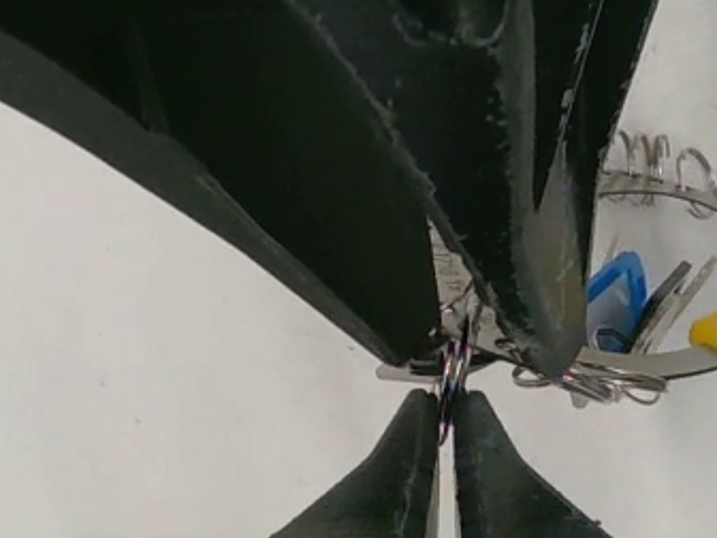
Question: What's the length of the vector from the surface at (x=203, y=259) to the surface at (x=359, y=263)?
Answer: Straight line: 26.9 centimeters.

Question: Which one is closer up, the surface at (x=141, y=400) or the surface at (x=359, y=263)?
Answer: Should be the surface at (x=359, y=263).

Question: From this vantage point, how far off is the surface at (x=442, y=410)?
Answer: Somewhere near 13.0 centimeters.

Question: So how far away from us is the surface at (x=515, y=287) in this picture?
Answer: I'd say 9.8 centimeters.

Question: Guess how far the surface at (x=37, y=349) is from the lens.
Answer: The depth is 46.0 centimeters.

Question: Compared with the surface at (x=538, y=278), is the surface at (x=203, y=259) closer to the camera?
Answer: No.

